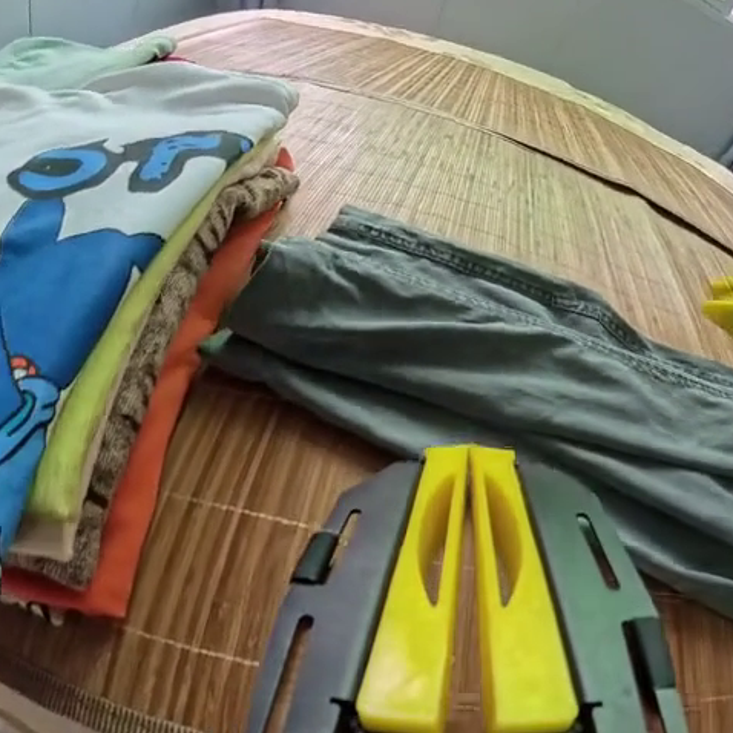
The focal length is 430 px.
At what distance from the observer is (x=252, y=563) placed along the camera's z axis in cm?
20.5

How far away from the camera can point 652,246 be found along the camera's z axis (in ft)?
1.840

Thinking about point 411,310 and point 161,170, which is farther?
point 411,310

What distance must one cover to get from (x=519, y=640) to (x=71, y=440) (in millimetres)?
166

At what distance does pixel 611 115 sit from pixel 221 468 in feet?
5.136

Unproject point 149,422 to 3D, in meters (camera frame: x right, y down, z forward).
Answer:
(-0.126, 0.027, 0.238)

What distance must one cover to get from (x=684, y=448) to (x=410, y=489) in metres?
0.300

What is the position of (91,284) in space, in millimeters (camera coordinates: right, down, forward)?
(-116, -39, 169)

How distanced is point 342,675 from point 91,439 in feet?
0.492

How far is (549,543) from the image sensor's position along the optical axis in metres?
0.078

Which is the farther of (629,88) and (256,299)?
(629,88)

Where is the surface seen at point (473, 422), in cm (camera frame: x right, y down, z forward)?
(6.8, 3.5, 27.3)

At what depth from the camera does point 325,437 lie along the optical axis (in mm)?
260

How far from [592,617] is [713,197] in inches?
53.24

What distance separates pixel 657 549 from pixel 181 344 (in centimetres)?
34.7

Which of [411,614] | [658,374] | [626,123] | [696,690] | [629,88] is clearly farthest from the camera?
[629,88]

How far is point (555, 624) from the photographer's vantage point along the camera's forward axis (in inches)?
2.43

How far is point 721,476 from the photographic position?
272 mm

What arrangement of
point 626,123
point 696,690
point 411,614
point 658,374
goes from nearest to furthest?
point 411,614
point 696,690
point 658,374
point 626,123

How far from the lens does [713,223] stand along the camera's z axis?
745 millimetres

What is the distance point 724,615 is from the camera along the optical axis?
203 millimetres

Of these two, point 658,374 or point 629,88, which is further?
point 629,88

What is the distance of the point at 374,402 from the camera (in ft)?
0.893
